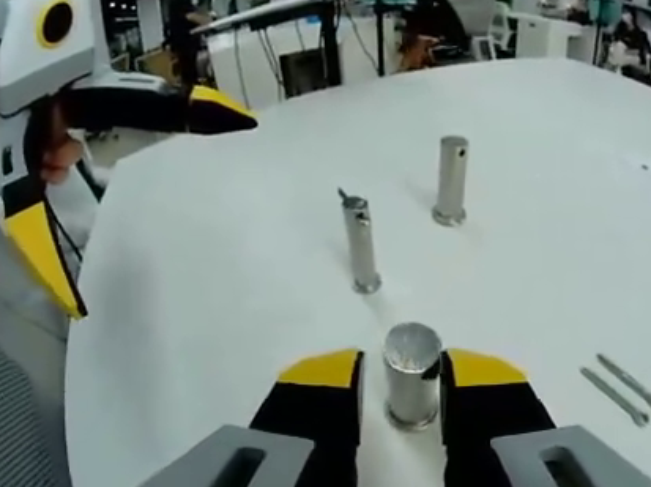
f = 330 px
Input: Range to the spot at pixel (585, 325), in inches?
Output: approx. 5.8 in
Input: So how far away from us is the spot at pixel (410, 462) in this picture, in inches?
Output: approx. 4.8 in
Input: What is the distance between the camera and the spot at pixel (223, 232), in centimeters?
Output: approx. 27.2 cm
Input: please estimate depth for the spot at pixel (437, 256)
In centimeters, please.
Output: approx. 21.5 cm
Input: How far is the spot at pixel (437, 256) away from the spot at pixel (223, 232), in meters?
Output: approx. 0.171 m
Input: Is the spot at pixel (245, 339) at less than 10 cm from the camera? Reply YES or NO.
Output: NO
